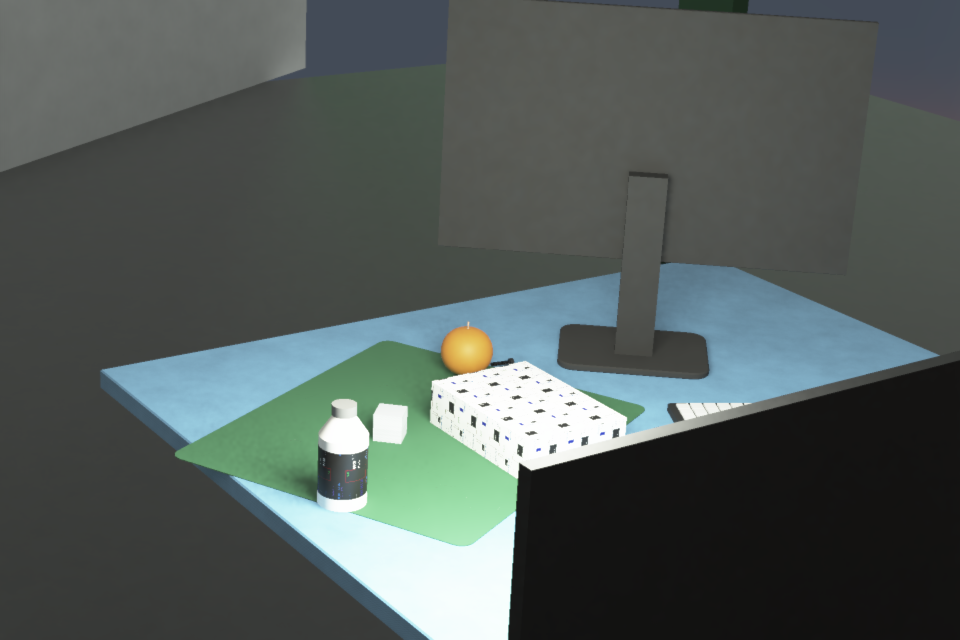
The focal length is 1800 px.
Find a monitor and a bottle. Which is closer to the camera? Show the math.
Monitor: pixel (652, 150), depth ≈ 254.6 cm
Bottle: pixel (342, 459), depth ≈ 210.0 cm
Comparison: 210.0 < 254.6
Closer: bottle
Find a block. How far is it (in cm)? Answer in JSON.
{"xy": [390, 423], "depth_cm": 230.7}
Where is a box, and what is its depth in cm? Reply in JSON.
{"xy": [519, 414], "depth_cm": 227.2}
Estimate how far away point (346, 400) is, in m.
2.12
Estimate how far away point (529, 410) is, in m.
2.29
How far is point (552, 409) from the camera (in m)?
2.29
